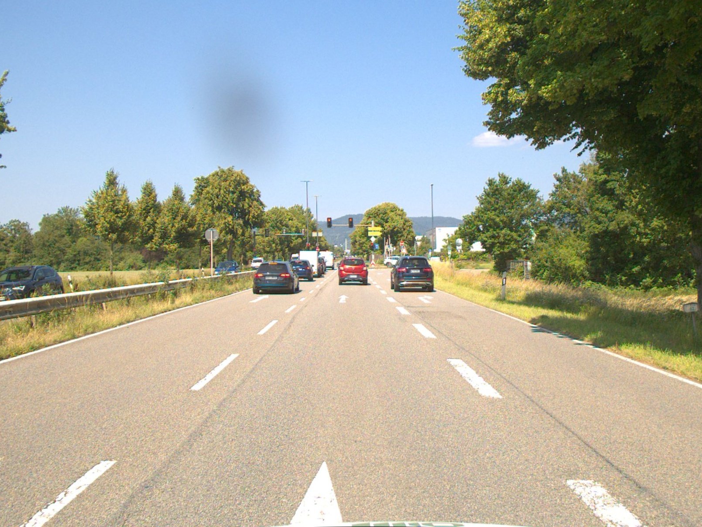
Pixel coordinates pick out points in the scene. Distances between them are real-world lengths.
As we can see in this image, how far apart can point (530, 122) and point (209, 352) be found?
11450 mm

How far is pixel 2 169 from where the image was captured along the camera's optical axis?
33179 mm

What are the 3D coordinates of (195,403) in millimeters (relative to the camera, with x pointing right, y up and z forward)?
(-1616, -1385, 7402)

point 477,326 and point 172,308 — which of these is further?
point 172,308

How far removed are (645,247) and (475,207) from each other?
76.0ft

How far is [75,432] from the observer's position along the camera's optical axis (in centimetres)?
638

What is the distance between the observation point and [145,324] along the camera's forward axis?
16.8 meters

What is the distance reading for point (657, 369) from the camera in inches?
383

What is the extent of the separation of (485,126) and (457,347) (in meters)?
8.93

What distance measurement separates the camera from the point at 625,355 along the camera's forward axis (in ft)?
36.8

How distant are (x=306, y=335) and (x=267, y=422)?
752 centimetres

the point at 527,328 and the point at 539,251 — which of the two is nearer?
the point at 527,328

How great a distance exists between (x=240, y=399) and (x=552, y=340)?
25.1 ft

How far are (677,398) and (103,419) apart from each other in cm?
604

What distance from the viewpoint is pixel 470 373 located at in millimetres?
9550

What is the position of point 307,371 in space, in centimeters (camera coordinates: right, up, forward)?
(-58, -138, 958)

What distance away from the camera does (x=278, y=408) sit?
7235mm

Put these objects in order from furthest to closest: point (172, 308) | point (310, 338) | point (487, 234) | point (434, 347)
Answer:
point (487, 234), point (172, 308), point (310, 338), point (434, 347)

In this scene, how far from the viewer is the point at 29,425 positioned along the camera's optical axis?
6.62 m

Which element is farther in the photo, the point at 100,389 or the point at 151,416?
the point at 100,389

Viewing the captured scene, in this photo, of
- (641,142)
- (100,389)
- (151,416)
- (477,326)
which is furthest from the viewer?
(641,142)

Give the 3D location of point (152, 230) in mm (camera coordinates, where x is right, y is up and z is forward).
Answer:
(-20635, 3286, 74331)

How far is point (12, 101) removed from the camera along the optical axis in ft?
101
